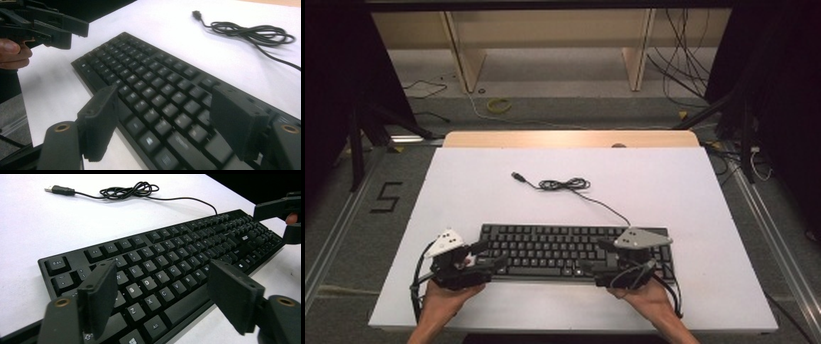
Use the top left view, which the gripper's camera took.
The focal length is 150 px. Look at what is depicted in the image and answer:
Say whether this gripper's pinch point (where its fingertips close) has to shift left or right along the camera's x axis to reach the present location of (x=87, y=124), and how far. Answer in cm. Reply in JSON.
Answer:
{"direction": "left", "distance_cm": 3.6}

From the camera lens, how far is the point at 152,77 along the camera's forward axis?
0.209 metres

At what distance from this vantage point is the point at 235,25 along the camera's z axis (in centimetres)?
27.4

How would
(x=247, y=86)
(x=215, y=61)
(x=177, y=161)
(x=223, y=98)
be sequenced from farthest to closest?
(x=215, y=61) > (x=247, y=86) > (x=177, y=161) > (x=223, y=98)

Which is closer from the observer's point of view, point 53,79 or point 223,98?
point 223,98

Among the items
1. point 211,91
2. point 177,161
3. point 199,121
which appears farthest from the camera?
point 211,91

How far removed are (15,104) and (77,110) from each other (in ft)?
4.648

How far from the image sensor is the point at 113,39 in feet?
1.010

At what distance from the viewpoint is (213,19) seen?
330 millimetres

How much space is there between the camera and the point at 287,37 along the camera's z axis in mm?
244

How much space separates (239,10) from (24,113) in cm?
144.7

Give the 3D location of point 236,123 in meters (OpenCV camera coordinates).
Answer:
(0.042, 0.019, 0.075)

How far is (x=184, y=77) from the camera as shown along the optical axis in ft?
0.666

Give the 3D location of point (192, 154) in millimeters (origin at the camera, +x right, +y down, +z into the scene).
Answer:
(36, 61, 133)

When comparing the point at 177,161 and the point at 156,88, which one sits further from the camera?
the point at 156,88

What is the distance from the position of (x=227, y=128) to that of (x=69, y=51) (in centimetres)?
36.5

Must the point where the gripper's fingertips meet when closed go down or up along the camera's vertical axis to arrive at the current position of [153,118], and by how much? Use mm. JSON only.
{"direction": "down", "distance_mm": 29}

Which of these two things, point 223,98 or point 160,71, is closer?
point 223,98

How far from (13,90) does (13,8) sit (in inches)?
49.50

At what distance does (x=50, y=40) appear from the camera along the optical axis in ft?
0.619

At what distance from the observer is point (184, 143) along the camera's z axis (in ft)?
0.464

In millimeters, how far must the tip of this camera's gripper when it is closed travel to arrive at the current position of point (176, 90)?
78

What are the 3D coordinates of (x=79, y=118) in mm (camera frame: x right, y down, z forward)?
(-31, 14, 67)

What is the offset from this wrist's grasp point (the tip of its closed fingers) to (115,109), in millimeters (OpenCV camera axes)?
(-30, 8, -19)

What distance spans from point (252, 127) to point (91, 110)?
72mm

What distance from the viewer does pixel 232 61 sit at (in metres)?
0.232

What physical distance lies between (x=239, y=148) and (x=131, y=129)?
11.0 centimetres
